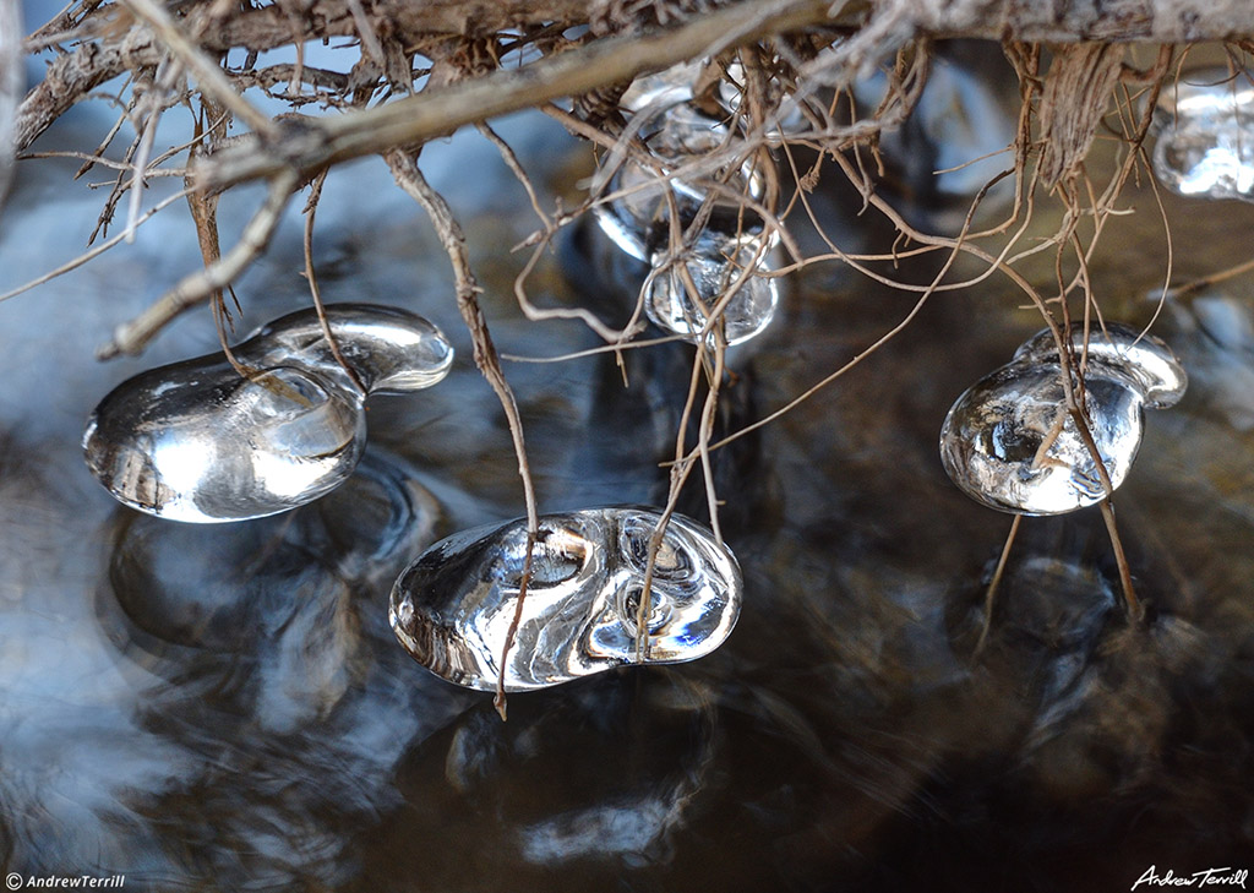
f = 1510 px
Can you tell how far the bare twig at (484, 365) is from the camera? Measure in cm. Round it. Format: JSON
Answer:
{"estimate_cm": 21}
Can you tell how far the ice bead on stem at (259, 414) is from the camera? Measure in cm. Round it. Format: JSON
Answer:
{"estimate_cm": 28}
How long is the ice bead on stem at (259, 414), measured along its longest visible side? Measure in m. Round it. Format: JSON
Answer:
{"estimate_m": 0.07}
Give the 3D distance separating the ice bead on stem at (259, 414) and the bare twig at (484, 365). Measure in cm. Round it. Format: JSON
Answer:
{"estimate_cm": 8}
